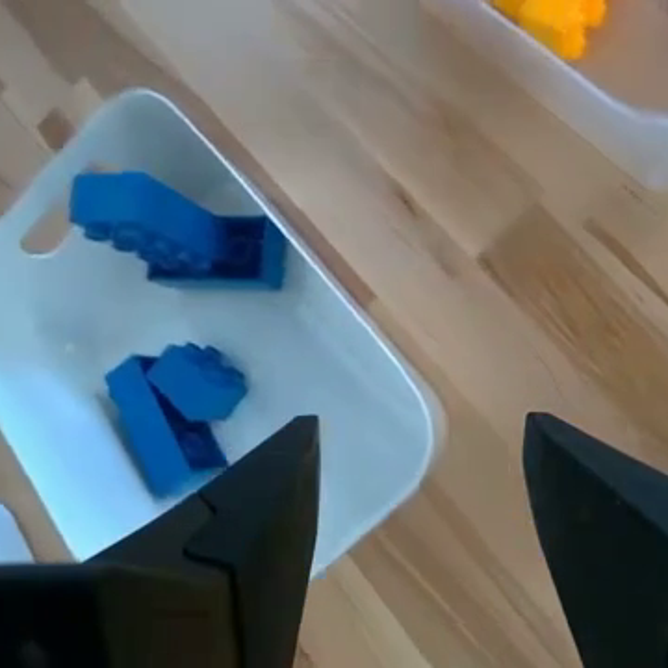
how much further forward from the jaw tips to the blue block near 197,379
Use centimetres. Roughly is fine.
I'd say 15 cm.

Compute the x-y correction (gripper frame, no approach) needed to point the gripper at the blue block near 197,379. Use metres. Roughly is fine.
Shift 0.09 m to the left and 0.06 m down.

